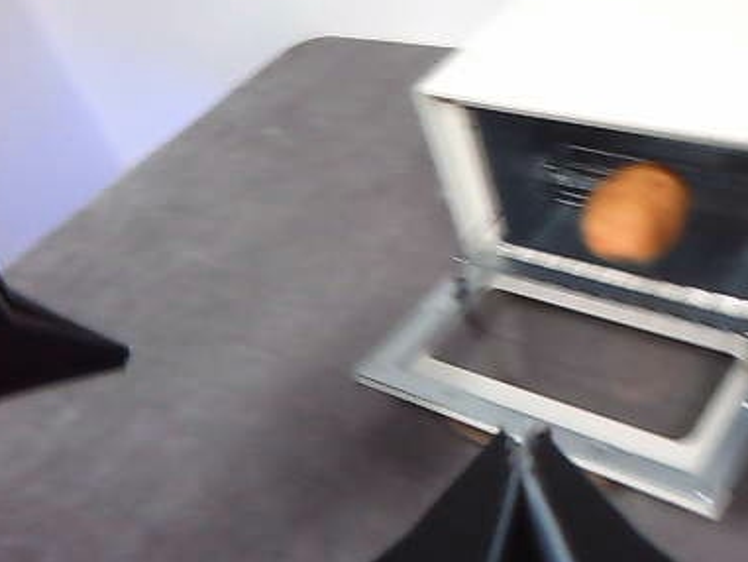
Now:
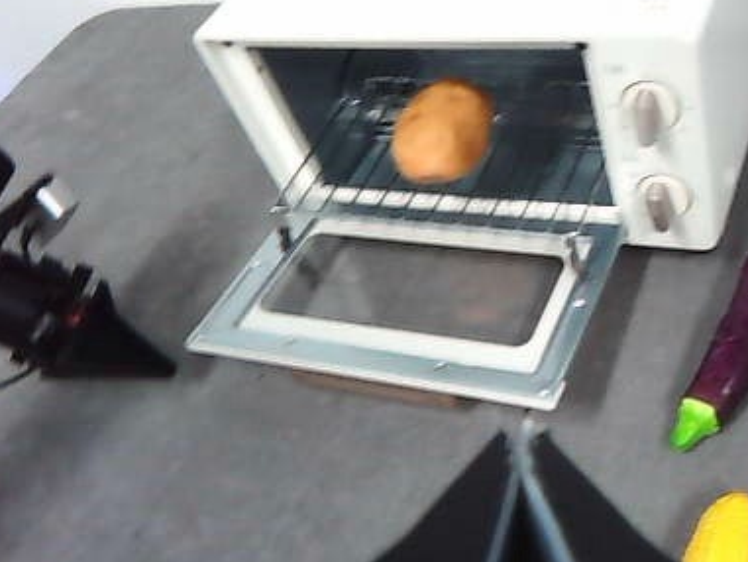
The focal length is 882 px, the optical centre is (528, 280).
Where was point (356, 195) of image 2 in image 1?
[534, 256]
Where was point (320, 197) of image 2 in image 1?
[500, 253]
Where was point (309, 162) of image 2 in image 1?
[499, 220]
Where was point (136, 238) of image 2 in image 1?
[316, 260]
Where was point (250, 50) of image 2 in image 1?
[468, 109]
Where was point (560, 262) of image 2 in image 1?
[731, 359]
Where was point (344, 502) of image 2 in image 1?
out of view
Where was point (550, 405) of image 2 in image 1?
[707, 511]
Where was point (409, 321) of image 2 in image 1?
[567, 391]
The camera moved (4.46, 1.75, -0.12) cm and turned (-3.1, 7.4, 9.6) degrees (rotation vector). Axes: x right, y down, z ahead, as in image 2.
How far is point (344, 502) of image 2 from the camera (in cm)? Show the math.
In image 1: out of view, so can't triangulate
Depth ~ 58.5 cm
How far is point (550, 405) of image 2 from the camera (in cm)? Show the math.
In image 1: (707, 511)
Lens distortion: small
Corrected for the turn = (707, 511) rotated by (3.1, -7.4, -9.6) degrees = (621, 434)
Shift in x = 621 - 550 = 71 px
Pixels from centre = 621 - 528 = 93 px
Depth = (focal length * move right - pixels from centre * move ahead) / shift = (882 * 4.46 - 93 * (-0.12)) / 71 = (3933.72 - (-11.16)) / 71 = 3944.88 / 71 = 55.6 cm
